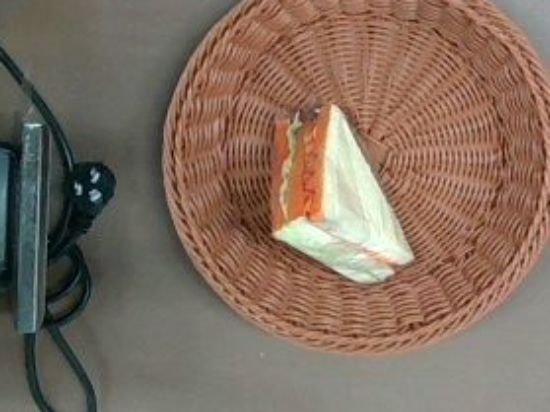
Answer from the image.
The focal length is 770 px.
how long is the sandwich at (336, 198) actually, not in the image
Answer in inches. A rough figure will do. 5 inches
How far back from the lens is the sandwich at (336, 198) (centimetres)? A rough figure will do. 50 centimetres
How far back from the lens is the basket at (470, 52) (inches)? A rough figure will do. 23 inches
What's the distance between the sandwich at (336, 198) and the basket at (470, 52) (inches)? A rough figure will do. 6 inches
